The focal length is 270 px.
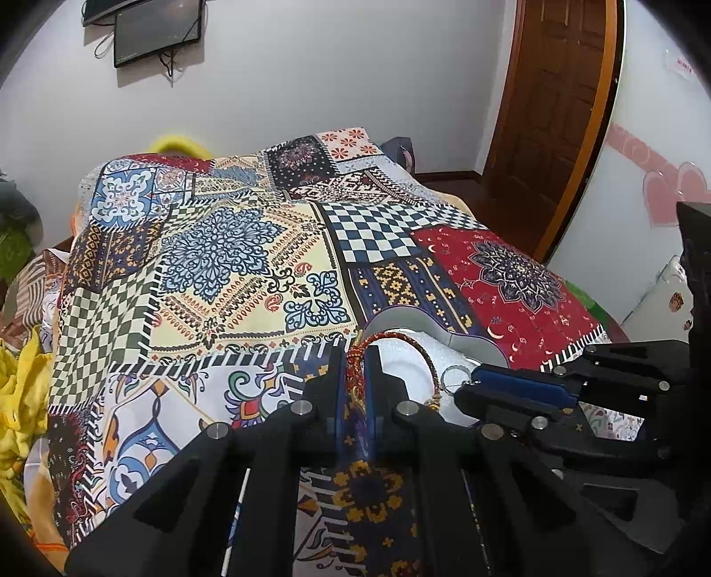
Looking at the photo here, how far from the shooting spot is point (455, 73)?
1240mm

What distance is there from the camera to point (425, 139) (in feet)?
5.032

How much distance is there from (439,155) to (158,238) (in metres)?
1.820

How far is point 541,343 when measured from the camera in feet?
0.616

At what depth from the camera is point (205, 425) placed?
132 mm

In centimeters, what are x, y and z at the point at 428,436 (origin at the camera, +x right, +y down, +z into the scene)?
(2.0, 4.1, 6.5)

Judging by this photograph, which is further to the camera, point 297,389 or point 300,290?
point 300,290

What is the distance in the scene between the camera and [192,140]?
94.3 centimetres

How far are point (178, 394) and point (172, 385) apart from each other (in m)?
0.010

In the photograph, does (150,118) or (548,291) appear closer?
(548,291)

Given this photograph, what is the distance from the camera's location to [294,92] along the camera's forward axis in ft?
3.340

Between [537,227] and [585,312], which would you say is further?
[537,227]

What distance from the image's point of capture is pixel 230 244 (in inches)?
9.55

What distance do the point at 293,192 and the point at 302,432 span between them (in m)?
0.510

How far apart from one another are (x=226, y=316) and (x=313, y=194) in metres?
0.374

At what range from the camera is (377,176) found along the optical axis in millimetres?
542

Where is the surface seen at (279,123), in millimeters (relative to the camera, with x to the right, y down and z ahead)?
(-367, -773, 1101)

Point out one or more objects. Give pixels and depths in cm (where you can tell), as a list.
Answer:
- wooden door [555, 111]: 108.7 cm
- wall screen [155, 33]
- box [400, 318]: 18.4 cm
- bangle [417, 355]
